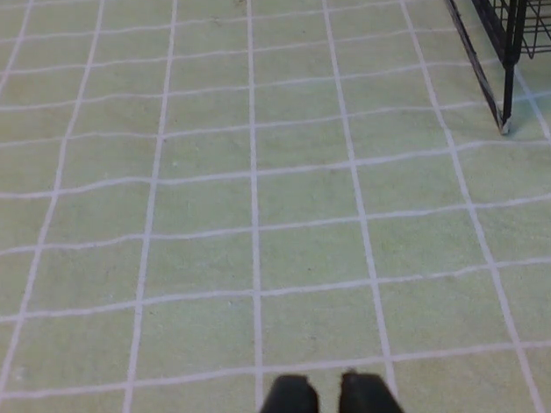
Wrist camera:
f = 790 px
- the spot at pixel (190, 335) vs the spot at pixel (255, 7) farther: The spot at pixel (255, 7)
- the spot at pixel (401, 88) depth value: 427mm
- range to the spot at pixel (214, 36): 486mm
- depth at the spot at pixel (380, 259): 329mm
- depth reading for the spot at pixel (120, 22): 509mm
